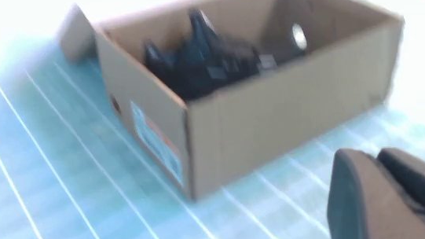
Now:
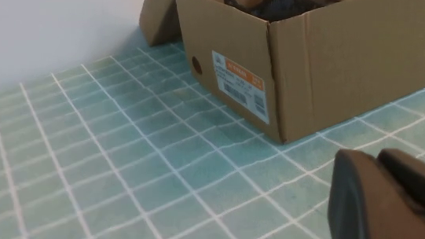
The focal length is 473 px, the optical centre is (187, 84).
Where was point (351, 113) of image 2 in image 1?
[253, 168]
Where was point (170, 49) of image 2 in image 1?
[87, 66]
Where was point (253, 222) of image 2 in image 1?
out of view
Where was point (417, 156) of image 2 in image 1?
[304, 222]
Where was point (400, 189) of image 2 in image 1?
on the gripper
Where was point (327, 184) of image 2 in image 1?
out of view
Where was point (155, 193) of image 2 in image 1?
out of view
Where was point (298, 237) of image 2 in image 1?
out of view
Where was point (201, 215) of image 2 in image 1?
out of view
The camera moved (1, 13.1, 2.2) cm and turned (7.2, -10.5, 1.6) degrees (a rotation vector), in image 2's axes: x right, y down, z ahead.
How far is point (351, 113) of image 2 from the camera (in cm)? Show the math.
Match in image 1: (253, 168)
Lens distortion: small
Without the rotation = (253, 168) rotated by (-7.2, 10.5, -1.6) degrees = (352, 233)
Parallax in y = 233 - 113 = 120 px
Pixels from centre = 233 - 84 = 149 px
Depth = (focal length * move down - pixels from centre * move ahead) / parallax = (473 * 13.1 - 149 * 2.2) / 120 = (6196.3 - 327.8) / 120 = 5868.5 / 120 = 48.9 cm
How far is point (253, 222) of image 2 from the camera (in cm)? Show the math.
Match in image 1: out of view, so can't triangulate
Depth by eye: about 37.7 cm
